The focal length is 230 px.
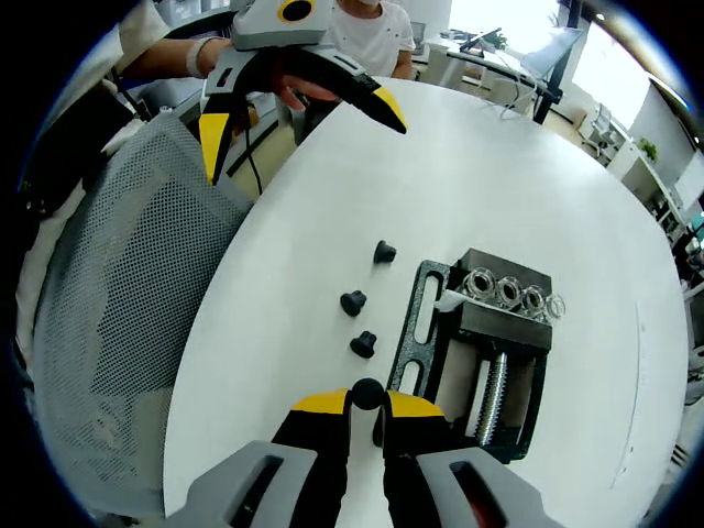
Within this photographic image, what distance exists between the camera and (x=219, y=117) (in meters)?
0.099

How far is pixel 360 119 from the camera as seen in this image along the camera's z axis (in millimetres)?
295

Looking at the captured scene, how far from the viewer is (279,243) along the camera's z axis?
20.4cm

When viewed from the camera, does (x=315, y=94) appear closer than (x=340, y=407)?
No

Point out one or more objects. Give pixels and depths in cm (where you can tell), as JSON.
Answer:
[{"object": "black vise", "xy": [473, 352], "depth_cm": 13.6}, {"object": "rubber stopper", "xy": [365, 392], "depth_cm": 11.0}, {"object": "grey mesh chair", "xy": [122, 298]}]

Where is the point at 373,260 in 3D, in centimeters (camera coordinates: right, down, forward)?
(0.9, -1.5, 19.5)

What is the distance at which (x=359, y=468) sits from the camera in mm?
128

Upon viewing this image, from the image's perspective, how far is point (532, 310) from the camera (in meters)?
0.122

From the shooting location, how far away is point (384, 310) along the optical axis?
0.177 m

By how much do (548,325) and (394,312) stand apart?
11.9cm

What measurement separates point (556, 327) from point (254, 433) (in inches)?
11.07

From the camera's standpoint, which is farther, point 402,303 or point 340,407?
point 402,303

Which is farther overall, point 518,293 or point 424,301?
point 424,301

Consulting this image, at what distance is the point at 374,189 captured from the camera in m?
0.228

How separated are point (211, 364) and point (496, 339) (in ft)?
0.714

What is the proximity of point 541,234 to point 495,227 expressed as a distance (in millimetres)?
68

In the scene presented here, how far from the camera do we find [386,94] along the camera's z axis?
15.9 centimetres

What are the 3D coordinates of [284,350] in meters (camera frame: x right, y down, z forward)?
(-0.060, 0.055, 0.165)
